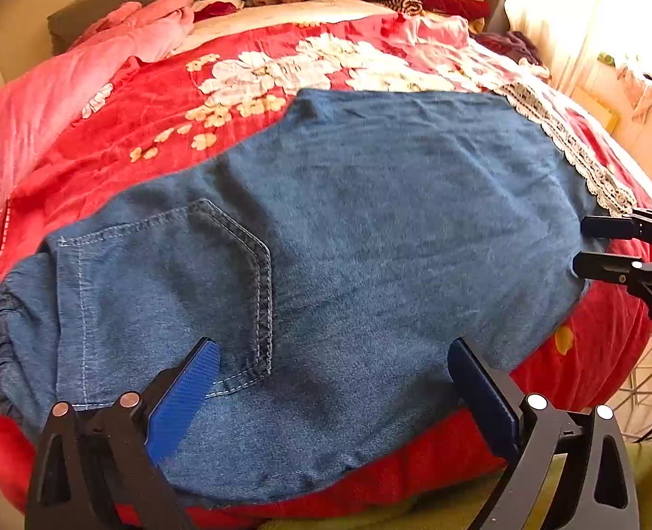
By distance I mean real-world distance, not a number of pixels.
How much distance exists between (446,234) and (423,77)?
269mm

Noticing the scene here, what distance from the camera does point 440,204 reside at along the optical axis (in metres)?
0.15

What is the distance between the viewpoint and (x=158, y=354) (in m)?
0.10

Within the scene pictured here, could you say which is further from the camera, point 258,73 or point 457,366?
point 258,73

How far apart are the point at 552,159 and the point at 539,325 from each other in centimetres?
17.6

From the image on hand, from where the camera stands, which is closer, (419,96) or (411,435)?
(411,435)

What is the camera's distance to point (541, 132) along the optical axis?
203 millimetres

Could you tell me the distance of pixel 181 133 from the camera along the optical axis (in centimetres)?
21.4

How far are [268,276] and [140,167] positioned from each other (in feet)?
0.58

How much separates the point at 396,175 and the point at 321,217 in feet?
0.19

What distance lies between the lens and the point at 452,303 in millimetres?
127

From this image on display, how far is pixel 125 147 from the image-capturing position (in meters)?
0.22

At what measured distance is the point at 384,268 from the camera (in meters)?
0.14

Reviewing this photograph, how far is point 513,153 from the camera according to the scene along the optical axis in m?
0.18

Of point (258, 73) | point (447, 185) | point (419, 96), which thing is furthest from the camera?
point (258, 73)

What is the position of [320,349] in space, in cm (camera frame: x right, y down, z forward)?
(-0.2, 3.6, 11.6)

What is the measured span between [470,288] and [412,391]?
0.06 m

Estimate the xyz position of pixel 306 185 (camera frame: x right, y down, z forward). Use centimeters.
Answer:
(-1.1, -4.5, 15.8)

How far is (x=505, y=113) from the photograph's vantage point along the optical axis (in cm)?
21.3

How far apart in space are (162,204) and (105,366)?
3.70 inches

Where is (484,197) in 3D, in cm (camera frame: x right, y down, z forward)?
(10.1, -4.3, 15.8)

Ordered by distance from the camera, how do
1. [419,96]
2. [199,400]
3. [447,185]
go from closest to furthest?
[199,400]
[447,185]
[419,96]

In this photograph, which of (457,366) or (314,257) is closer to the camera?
(457,366)
